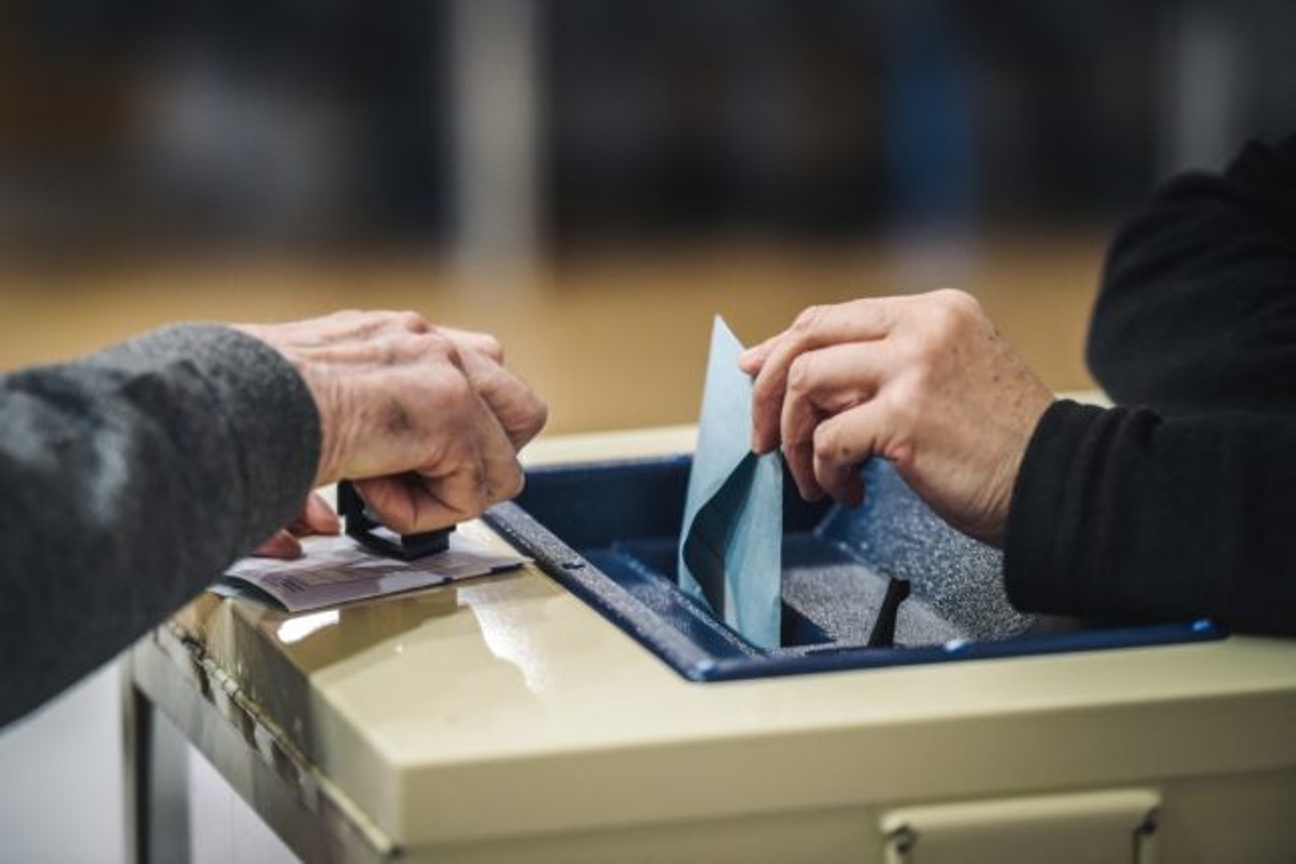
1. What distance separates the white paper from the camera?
Approximately 115.8 cm
